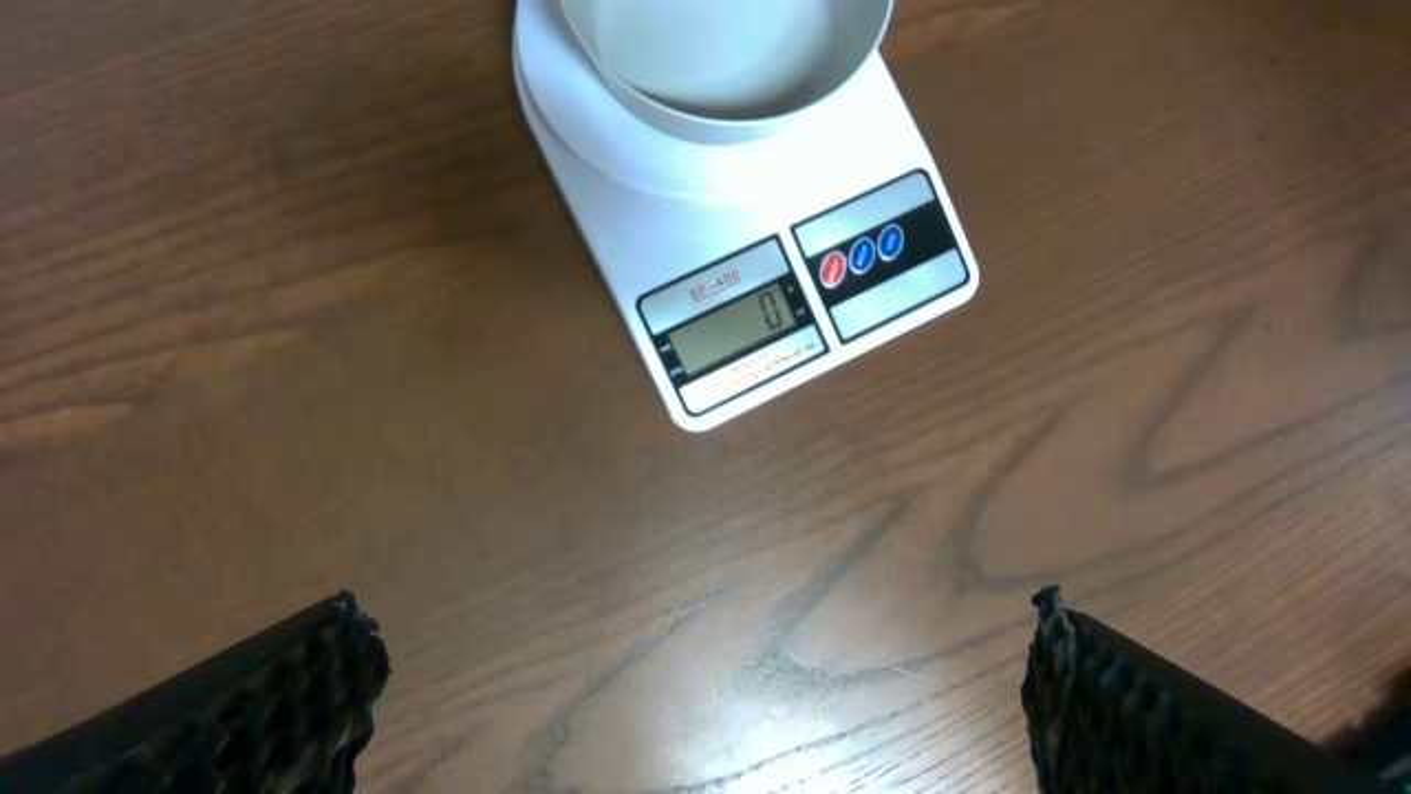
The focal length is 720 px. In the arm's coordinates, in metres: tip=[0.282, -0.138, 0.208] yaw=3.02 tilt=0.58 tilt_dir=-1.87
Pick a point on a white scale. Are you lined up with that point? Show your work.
White scale: pixel (781, 250)
Going straight down, the gripper lands at: (652, 531)
Error right in the image ≈ 0.052 m
Error up in the image ≈ 0.119 m
Image right, in the arm's axes = (cos(yaw), sin(yaw)) = (cos(3.02), sin(3.02)) = (-0.993, 0.121)
Image up, in the arm's axes = (-sin(yaw), cos(yaw)) = (-0.121, -0.993)
Move = error right × image right + error up × image up = 0.052 × (-0.993, 0.121) + 0.119 × (-0.121, -0.993) = (-0.066, -0.112) m
New position = tip + move = (0.282, -0.138) + (-0.066, -0.112) = (0.216, -0.250) m
Distance to move = √((-0.066)² + (-0.112)²) = 0.130 m
Lined up (within 0.02 m)? 0.130 ≥ 0.02, so no
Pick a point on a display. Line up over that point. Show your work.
Display: pixel (752, 320)
Going straight down, the gripper lands at: (652, 531)
Error right in the image ≈ 0.040 m
Error up in the image ≈ 0.090 m
Image right, in the arm's axes = (cos(yaw), sin(yaw)) = (cos(3.02), sin(3.02)) = (-0.993, 0.121)
Image up, in the arm's axes = (-sin(yaw), cos(yaw)) = (-0.121, -0.993)
Move = error right × image right + error up × image up = 0.040 × (-0.993, 0.121) + 0.090 × (-0.121, -0.993) = (-0.051, -0.085) m
New position = tip + move = (0.282, -0.138) + (-0.051, -0.085) = (0.231, -0.223) m
Distance to move = √((-0.051)² + (-0.085)²) = 0.099 m
Lined up to begin with (within 0.02 m)? 0.099 ≥ 0.02, so no
